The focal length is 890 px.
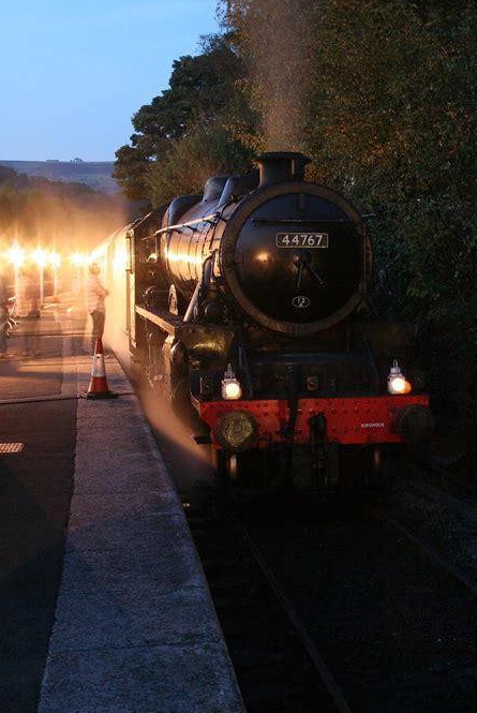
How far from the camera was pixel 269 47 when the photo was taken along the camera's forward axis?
15.7 meters

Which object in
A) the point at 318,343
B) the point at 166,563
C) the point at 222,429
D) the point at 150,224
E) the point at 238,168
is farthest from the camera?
the point at 238,168

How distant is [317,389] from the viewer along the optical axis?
23.9 feet

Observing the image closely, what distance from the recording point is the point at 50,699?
11.7ft

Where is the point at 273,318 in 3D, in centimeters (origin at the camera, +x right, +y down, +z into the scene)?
(30, -32, 756)

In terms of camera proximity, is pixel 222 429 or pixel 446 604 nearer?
pixel 446 604

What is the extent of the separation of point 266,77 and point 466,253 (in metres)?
7.77

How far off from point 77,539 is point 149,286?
26.0ft

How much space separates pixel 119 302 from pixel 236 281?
41.8ft

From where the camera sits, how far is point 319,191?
24.6ft

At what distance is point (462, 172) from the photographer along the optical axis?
9.35 m

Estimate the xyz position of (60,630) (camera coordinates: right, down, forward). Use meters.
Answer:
(-0.84, 1.30, 4.24)

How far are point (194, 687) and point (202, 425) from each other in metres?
3.83

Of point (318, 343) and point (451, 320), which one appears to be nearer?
point (318, 343)

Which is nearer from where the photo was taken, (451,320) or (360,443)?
(360,443)

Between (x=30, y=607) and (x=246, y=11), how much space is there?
14.5 m

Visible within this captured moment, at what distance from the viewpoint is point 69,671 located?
3.81 meters

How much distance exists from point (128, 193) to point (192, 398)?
50555 mm

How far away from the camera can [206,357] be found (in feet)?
24.0

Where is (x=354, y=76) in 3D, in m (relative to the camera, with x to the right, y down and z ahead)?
(1.42, -3.44, 10.94)

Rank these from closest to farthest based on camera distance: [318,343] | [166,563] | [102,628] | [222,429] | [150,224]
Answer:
[102,628]
[166,563]
[222,429]
[318,343]
[150,224]

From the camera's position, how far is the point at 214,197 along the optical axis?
9623 millimetres

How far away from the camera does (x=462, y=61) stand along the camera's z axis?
9.27 meters
